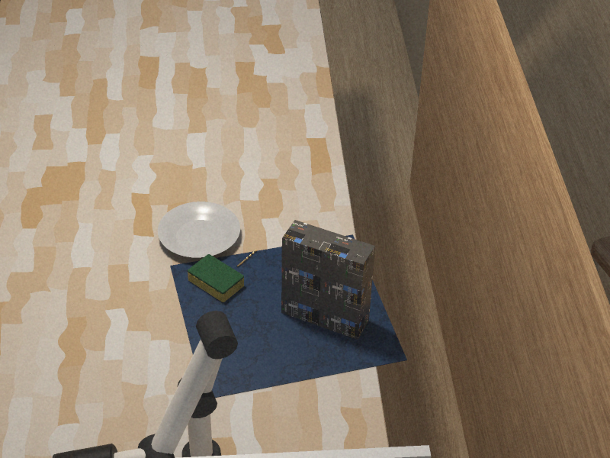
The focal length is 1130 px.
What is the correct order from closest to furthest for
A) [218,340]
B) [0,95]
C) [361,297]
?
[218,340]
[361,297]
[0,95]

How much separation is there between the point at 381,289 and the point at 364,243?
4.566 feet

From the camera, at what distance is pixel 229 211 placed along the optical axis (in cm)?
254.9

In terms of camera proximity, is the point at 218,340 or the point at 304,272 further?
the point at 304,272

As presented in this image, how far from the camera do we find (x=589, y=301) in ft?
6.638

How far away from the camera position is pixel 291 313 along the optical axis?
2341 millimetres

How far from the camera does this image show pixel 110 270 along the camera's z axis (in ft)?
7.998

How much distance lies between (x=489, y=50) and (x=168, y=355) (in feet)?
3.527

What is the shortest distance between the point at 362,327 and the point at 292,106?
0.782m

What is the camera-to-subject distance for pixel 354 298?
223.0 centimetres

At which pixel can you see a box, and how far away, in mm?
[326,278], 2228 mm

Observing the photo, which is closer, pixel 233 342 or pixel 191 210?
pixel 233 342

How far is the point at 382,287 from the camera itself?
11.761ft

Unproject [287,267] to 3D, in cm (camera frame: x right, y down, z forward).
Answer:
(-3.6, 7.7, 225.7)

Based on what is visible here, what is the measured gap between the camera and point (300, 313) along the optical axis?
232.8 centimetres

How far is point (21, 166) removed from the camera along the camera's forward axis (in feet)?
8.811

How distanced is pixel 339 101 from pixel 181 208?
1847mm

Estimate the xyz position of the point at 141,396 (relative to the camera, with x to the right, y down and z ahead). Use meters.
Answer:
(-0.316, 0.323, 2.189)
